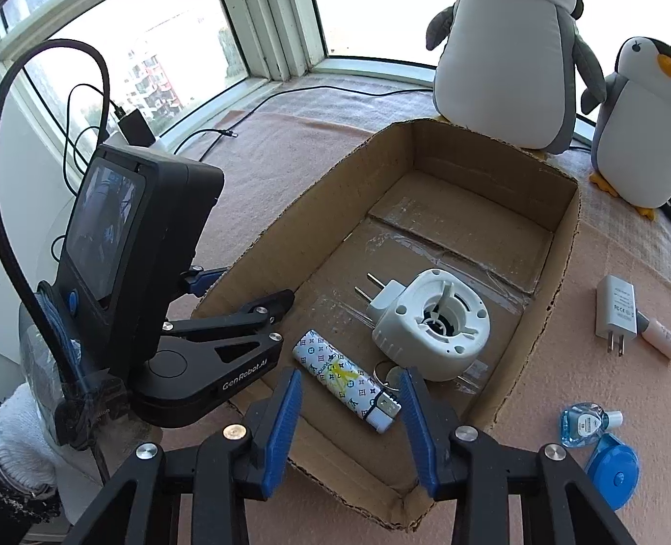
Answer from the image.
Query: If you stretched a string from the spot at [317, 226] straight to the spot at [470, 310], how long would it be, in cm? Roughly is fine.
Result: 13 centimetres.
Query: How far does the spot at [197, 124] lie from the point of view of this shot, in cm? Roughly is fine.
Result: 45 centimetres.
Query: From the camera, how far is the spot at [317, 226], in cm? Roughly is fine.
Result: 23 centimetres.
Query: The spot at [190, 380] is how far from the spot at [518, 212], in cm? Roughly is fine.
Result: 27 centimetres.
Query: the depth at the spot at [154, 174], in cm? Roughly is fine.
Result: 8 centimetres.
